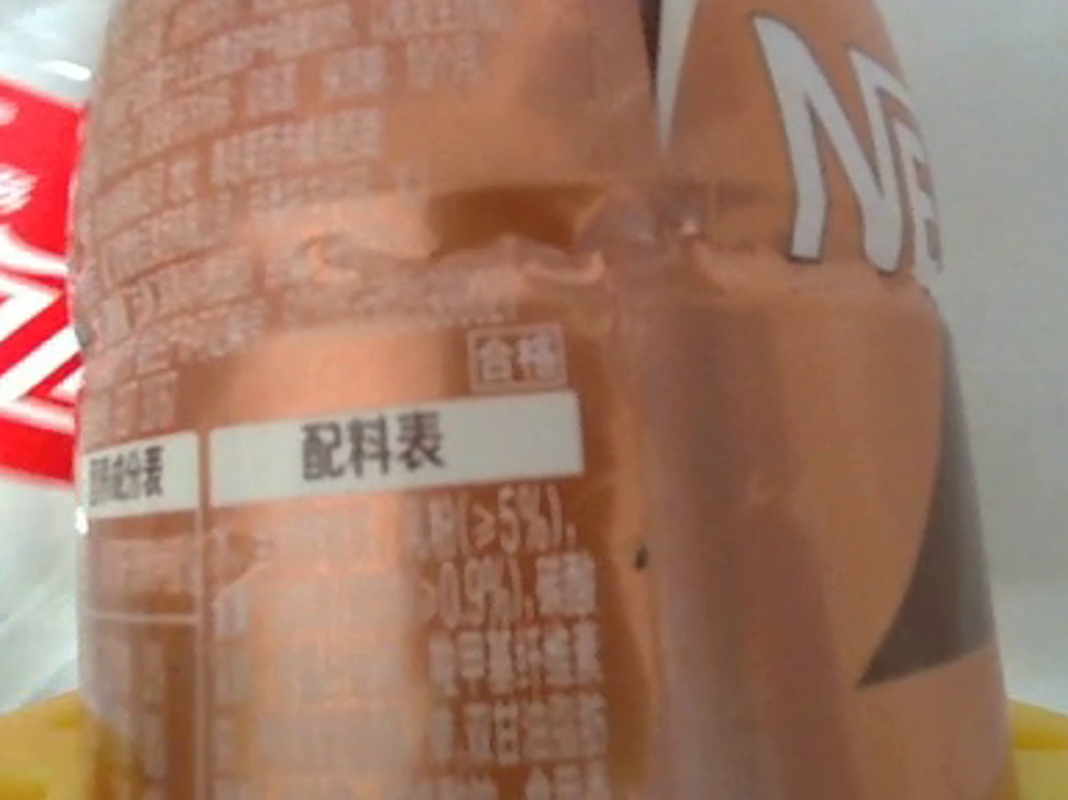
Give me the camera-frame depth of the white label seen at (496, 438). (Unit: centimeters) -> Around 5.4 cm
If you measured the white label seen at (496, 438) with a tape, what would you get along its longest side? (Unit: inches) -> Around 0.8 in
